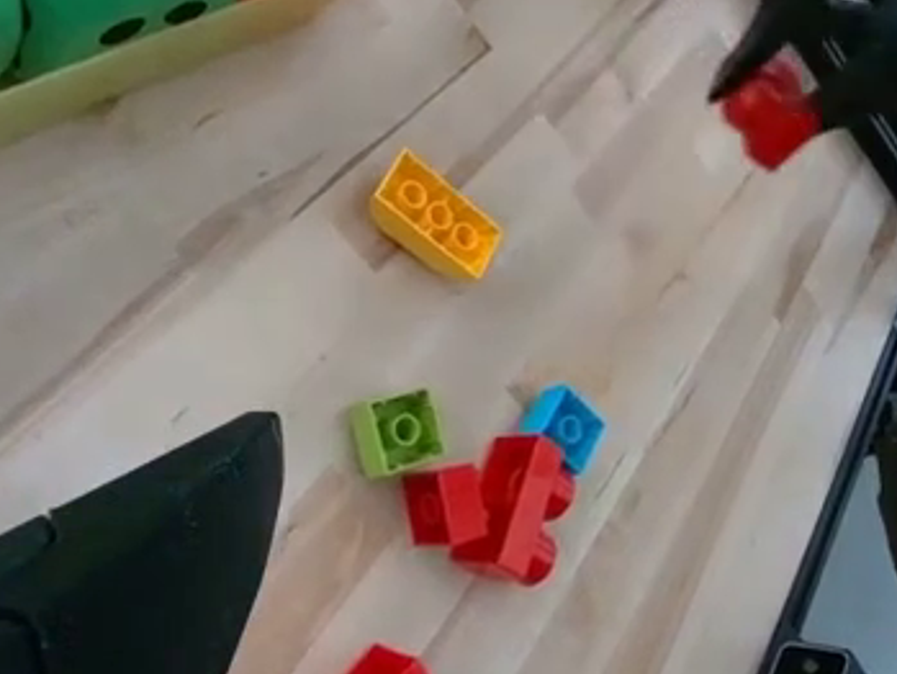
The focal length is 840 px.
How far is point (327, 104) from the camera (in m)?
0.397
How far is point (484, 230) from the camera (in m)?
0.410
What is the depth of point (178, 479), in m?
0.084
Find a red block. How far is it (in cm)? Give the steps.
Location: (772, 117)
Edge pixels: (748, 83), (800, 146)
Apparent size = √((800 - 748)² + (146 - 83)²) = 82 px
True size ≈ 3.9 cm
Distance from the camera = focal length · true size / apparent size = 840 · 3.9 / 82 = 40.0 cm
